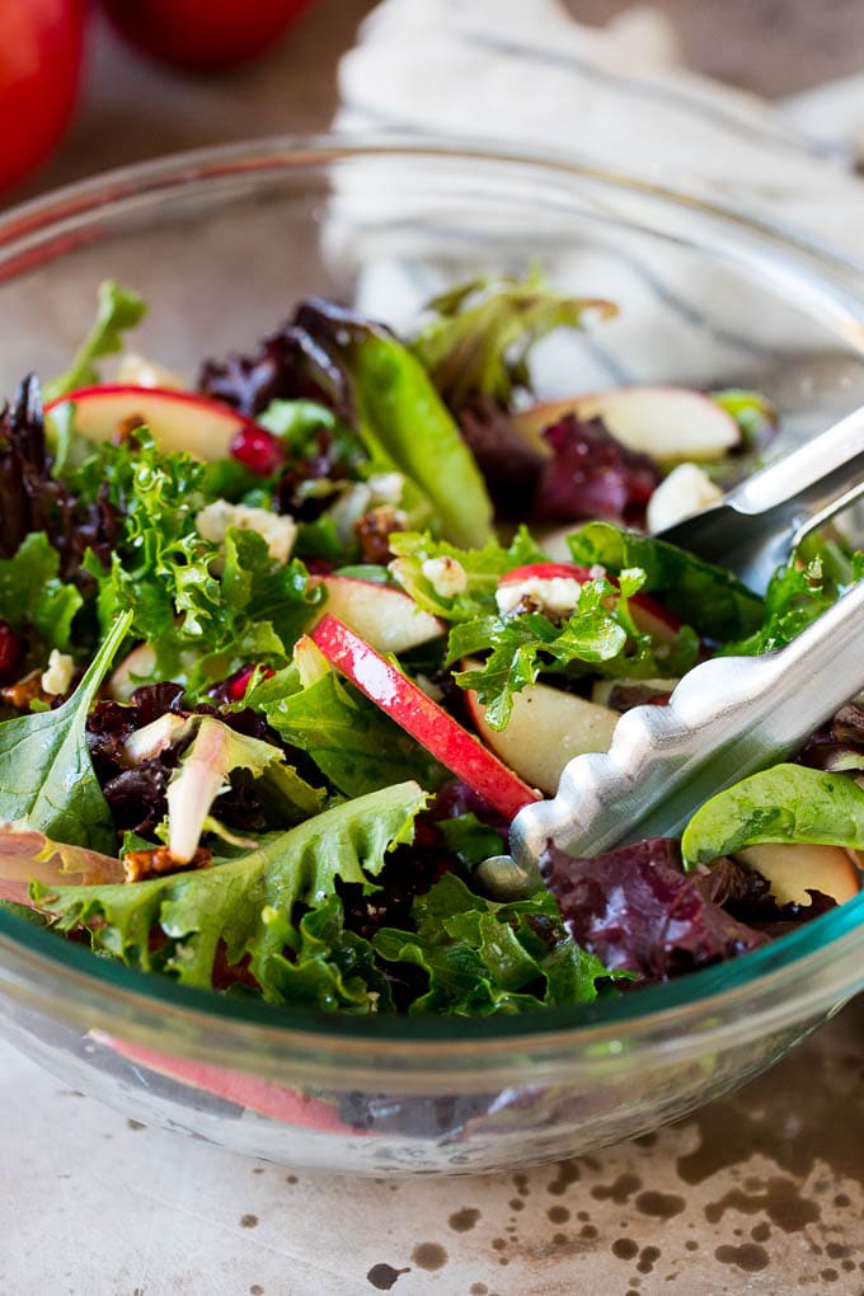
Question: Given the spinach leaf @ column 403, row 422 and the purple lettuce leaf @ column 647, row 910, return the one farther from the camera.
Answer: the spinach leaf

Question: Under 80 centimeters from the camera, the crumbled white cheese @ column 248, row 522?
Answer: yes

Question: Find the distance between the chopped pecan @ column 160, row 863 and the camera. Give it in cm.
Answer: 49.3 centimeters

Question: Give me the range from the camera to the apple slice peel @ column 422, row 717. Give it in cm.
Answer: 52.2 centimeters

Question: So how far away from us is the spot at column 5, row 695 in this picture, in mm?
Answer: 569 millimeters

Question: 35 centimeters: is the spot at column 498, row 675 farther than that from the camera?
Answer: yes

